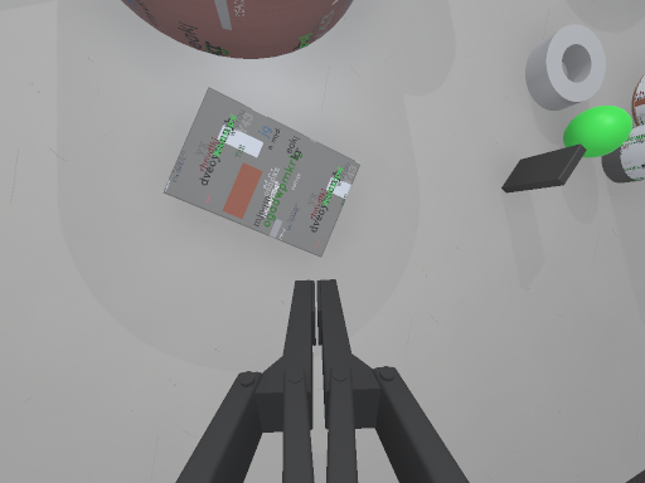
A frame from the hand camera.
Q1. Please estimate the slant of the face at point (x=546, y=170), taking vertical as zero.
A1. 0°.

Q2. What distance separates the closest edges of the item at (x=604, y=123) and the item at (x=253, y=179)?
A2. 20 cm.

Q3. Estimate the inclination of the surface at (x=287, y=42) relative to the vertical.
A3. 3°.

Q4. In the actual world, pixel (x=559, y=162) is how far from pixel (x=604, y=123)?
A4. 6 cm.

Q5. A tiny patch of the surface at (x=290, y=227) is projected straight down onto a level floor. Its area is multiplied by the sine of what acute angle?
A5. 90°.

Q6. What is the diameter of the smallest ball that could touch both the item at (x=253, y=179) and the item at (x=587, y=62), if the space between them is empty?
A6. 19 cm.

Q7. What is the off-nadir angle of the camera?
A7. 12°.

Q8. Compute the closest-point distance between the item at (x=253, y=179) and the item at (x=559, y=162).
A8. 14 cm.

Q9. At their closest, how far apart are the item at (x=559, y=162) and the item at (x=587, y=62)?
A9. 5 cm.

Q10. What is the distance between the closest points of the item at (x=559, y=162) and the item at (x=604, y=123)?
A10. 3 cm.

